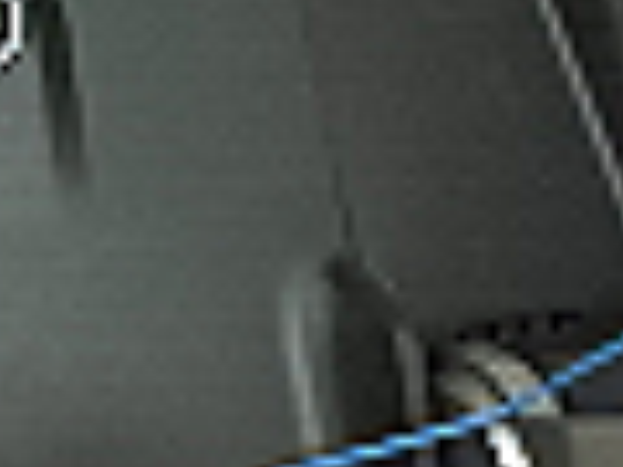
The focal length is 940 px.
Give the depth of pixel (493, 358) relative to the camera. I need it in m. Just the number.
0.396
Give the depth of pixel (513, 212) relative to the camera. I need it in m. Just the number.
0.532
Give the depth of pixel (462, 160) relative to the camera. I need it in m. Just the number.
0.531
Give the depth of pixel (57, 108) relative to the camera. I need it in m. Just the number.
0.428
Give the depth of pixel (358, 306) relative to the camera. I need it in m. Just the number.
0.423
